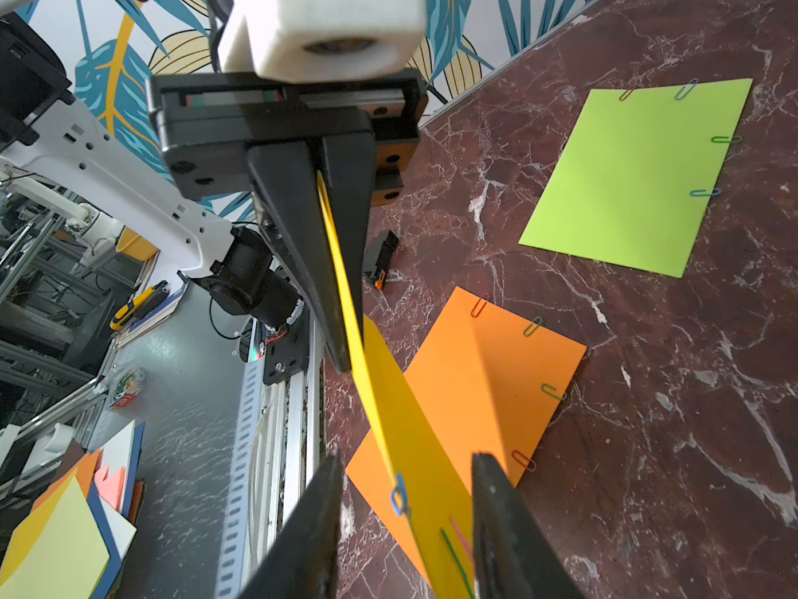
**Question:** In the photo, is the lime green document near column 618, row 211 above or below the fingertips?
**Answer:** above

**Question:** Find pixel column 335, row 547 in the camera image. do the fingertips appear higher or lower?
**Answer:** higher

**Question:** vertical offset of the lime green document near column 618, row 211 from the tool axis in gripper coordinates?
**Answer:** down by 4.5 cm

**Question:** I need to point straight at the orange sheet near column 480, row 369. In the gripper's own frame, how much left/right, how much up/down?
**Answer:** right by 6.9 cm, down by 16.6 cm

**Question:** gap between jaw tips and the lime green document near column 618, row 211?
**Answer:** about 35.6 cm

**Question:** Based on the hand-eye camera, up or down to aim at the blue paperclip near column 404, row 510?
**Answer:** down

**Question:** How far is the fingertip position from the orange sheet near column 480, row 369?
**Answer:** about 28.3 cm

